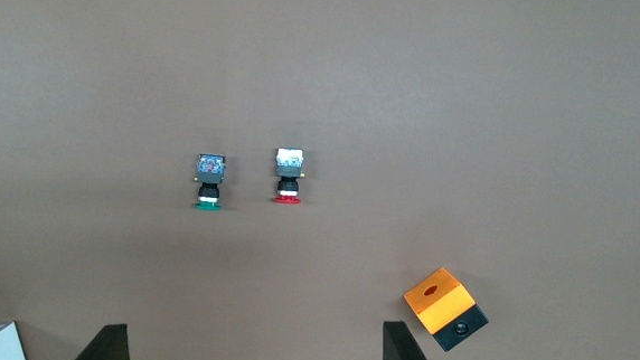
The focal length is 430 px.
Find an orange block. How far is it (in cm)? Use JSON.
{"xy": [440, 299], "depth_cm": 56.5}
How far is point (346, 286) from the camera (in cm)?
64.0
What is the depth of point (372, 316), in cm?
64.3
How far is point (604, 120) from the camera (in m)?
0.608
